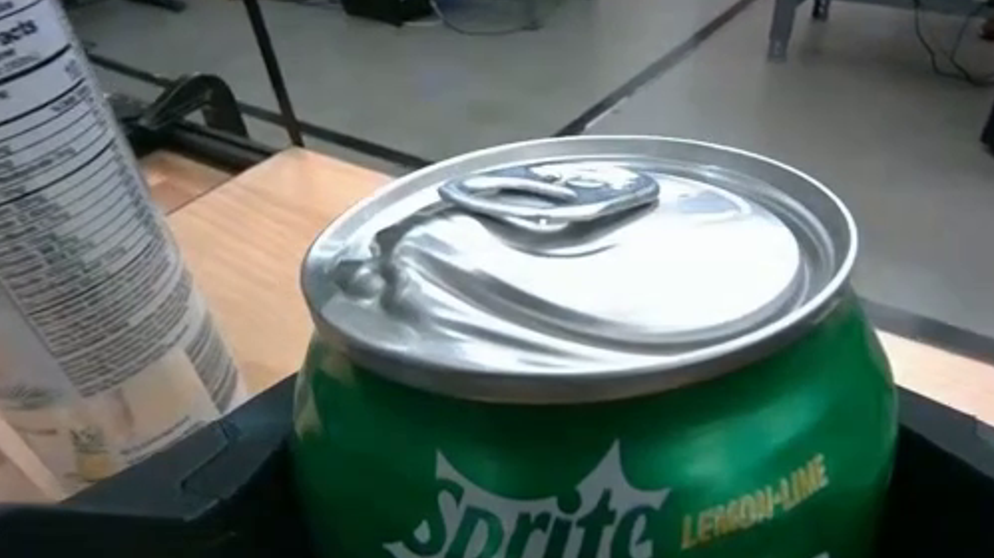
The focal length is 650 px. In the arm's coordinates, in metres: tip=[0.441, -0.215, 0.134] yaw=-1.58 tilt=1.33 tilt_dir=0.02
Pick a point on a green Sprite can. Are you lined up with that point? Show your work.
Green Sprite can: pixel (584, 407)
Spot straight below the gripper: (595, 377)
Gap right in the image ≈ -0.003 m
Gap up in the image ≈ -0.040 m
Image right, in the arm's axes = (cos(yaw), sin(yaw)) = (cos(-1.58), sin(-1.58)) = (-0.009, -1.000)
Image up, in the arm's axes = (-sin(yaw), cos(yaw)) = (1.000, -0.009)
Move = gap right * image right + gap up * image up = -0.003 * (-0.009, -1.000) + (-0.040) * (1.000, -0.009) = (-0.040, 0.003) m
Target = tip + move = (0.441, -0.215) + (-0.040, 0.003) = (0.401, -0.212) m
Distance to move = sqrt((-0.040)^2 + 0.003^2) = 0.040 m
Lined up (within 0.02 m)? 0.040 >= 0.02, so no
